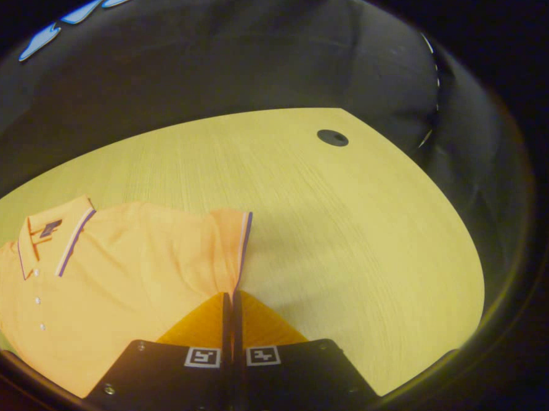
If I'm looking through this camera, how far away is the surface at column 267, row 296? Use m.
0.142 m
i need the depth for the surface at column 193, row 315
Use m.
0.095 m
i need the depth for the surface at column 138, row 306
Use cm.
11.8 cm
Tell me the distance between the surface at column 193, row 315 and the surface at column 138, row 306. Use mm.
73 mm
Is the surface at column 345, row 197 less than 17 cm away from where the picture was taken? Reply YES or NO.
NO
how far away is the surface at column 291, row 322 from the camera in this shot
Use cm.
12.8 cm
